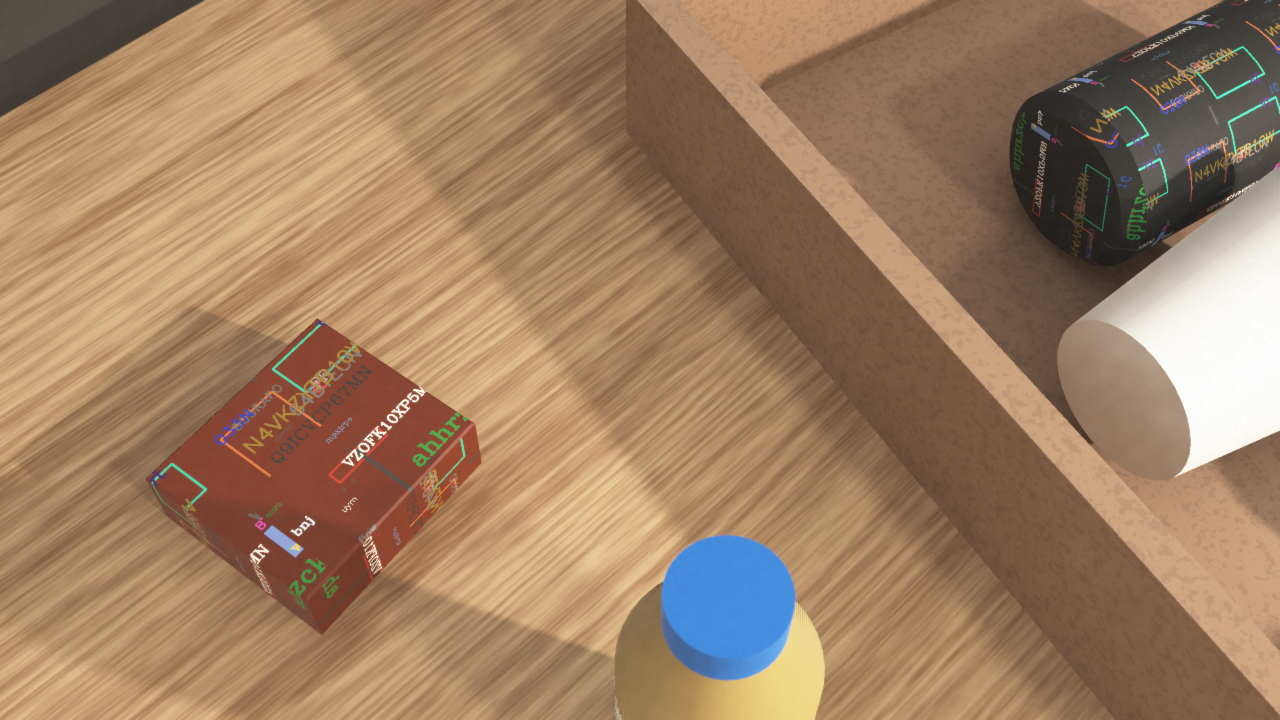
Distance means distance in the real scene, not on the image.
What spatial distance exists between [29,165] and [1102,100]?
1.330ft

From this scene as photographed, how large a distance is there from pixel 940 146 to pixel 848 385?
0.408 feet

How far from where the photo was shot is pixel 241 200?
555 mm

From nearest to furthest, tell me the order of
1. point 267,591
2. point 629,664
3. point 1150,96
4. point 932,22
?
point 629,664, point 267,591, point 1150,96, point 932,22

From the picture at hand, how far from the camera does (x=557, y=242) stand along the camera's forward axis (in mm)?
545

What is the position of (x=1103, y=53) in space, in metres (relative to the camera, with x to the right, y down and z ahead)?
(0.193, -0.128, 0.598)

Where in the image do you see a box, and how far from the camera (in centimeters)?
(317, 473), 45.7 centimeters

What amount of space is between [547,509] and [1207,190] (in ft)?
0.835

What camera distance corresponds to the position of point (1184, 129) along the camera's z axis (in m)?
0.490

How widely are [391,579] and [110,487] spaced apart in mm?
104

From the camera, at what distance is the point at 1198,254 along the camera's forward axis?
0.453 meters

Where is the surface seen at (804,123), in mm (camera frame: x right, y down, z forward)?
(66, -95, 575)

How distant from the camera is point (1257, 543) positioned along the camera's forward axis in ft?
1.549

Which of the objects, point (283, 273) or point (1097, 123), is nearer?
point (1097, 123)

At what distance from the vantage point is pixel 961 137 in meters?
0.572

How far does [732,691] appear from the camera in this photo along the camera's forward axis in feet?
1.079

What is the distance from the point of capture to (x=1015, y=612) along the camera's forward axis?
18.16 inches

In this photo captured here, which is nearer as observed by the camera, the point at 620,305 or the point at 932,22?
the point at 620,305
